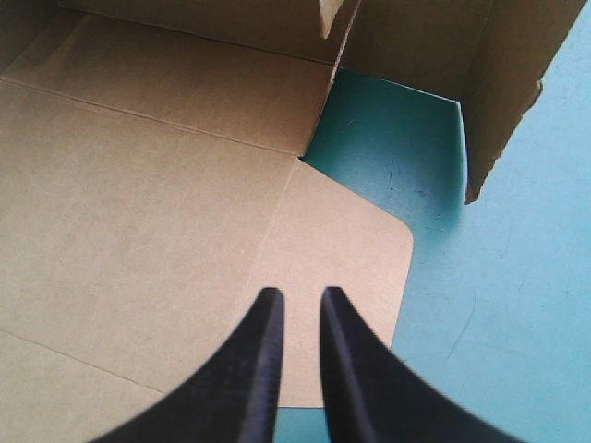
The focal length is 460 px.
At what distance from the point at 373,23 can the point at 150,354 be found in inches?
10.59

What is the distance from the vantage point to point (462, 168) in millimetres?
337

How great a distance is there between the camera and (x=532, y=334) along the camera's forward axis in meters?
0.283

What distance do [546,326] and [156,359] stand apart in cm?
24.1

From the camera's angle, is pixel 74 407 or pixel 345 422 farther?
pixel 74 407

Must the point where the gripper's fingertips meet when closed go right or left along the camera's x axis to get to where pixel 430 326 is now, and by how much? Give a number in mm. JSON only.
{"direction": "right", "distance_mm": 84}

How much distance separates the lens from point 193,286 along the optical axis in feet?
0.990

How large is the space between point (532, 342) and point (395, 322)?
82 mm

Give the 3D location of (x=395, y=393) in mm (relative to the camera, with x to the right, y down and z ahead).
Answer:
(16, 31, 72)

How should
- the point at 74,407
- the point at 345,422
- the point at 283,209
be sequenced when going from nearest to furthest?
the point at 345,422, the point at 74,407, the point at 283,209

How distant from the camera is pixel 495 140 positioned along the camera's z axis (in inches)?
10.76

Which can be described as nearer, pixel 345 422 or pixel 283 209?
pixel 345 422

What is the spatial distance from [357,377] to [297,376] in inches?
8.34

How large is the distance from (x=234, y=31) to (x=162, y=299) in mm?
226

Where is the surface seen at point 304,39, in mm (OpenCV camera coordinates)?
(8, -129, 368)

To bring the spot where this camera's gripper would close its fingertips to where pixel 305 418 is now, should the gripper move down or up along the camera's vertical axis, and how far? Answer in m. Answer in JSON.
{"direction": "down", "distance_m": 0.094}

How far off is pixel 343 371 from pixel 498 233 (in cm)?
26.6

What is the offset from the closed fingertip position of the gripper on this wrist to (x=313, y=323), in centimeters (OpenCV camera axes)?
(1.1, 4.6, 16.6)

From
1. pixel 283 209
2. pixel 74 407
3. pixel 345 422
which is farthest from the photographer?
pixel 283 209

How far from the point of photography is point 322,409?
0.267m

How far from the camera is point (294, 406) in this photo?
0.268 meters

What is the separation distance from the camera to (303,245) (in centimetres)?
31.3

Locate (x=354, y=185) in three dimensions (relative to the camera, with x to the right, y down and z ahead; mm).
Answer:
(44, -11, 334)

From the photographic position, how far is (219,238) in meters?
0.317

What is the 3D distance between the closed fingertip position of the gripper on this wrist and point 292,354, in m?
0.171

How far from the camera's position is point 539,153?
34.0 centimetres

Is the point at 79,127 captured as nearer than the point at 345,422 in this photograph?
No
